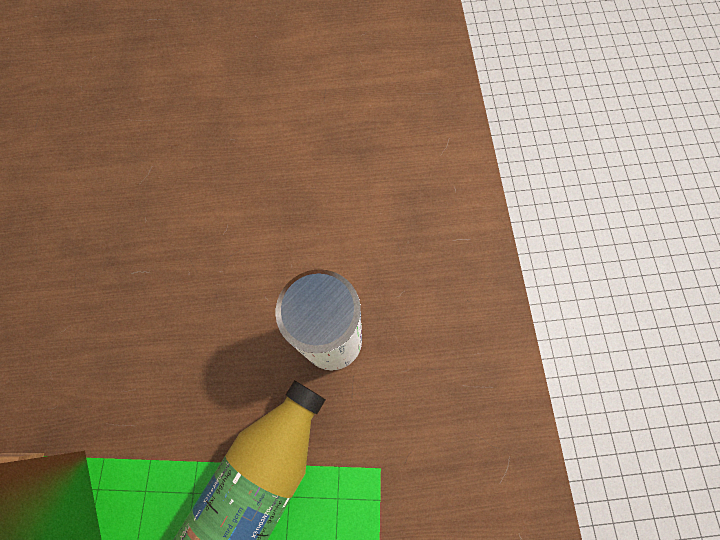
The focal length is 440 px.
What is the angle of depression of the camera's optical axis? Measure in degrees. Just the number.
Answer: 72
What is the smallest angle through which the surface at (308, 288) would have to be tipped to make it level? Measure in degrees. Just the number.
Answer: 0
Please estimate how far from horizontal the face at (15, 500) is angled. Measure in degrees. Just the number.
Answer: 90
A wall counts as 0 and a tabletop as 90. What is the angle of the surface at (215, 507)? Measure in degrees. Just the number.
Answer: 67
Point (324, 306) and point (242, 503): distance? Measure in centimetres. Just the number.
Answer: 15.5
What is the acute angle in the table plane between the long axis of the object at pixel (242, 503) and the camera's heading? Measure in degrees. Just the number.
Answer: 32
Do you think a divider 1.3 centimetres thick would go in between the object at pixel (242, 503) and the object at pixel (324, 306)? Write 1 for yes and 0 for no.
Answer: 1
